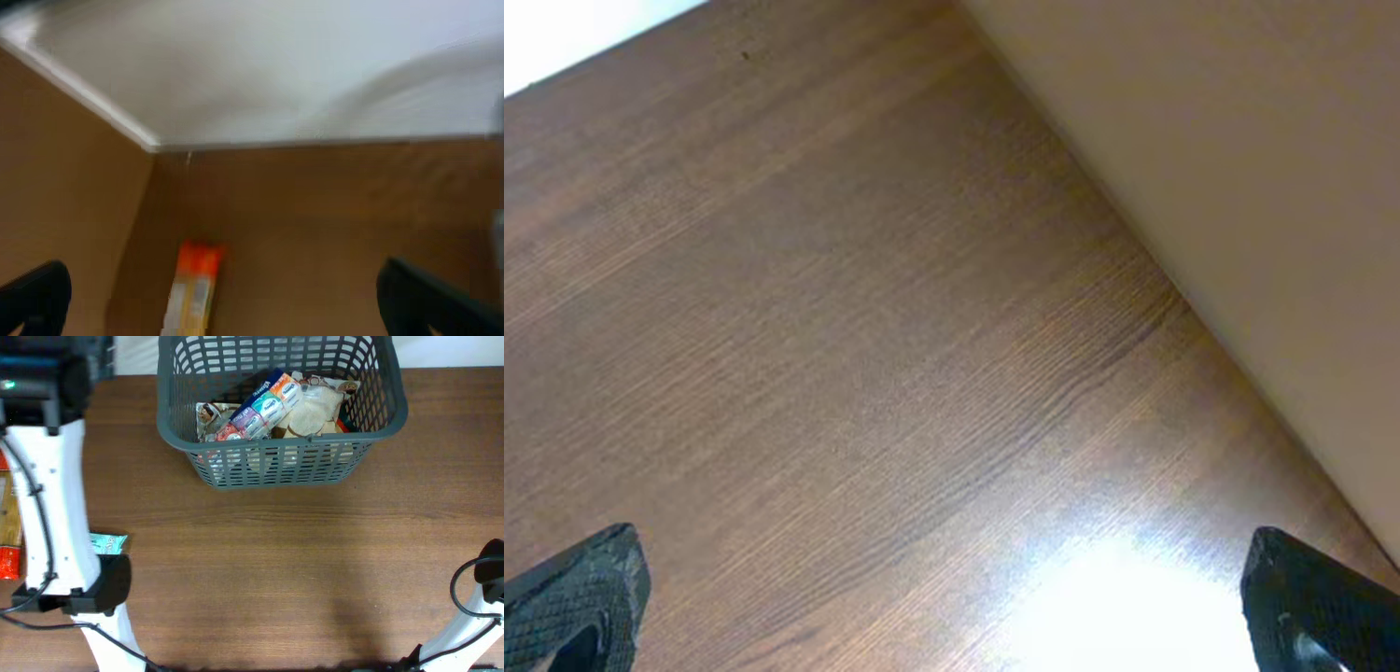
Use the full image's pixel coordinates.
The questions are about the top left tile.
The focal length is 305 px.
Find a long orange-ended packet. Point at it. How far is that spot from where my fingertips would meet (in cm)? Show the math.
Where the fingertips would meet: pixel (229, 275), depth ≈ 9.5 cm
Long orange-ended packet: pixel (193, 290), depth ≈ 53.3 cm
Forward = object depth - fingertip depth = 53.3 - 9.5 = 43.8 cm
Right of the fingertips ≈ -6.7 cm
Down from the fingertips ≈ 18.0 cm
Straight-line distance = √(forward² + right² + down²) = √(43.8² + (-6.7)² + 18.0²) = 47.8 cm
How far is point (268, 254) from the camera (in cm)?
53.8
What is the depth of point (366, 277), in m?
0.456
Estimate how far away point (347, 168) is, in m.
0.541
